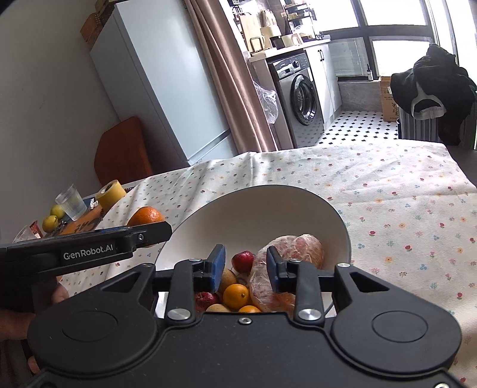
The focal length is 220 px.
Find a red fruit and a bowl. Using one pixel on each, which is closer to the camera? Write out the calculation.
Red fruit: at (242, 261), depth: about 21.5 cm
Bowl: at (246, 218), depth: about 27.8 cm
Depths: 21.5 < 27.8
Closer: red fruit
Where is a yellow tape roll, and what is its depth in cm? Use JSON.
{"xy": [111, 193], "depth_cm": 49.3}
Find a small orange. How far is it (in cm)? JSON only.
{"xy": [235, 297], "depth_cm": 18.4}
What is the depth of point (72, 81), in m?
0.885
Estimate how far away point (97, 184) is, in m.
1.163
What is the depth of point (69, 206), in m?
0.550
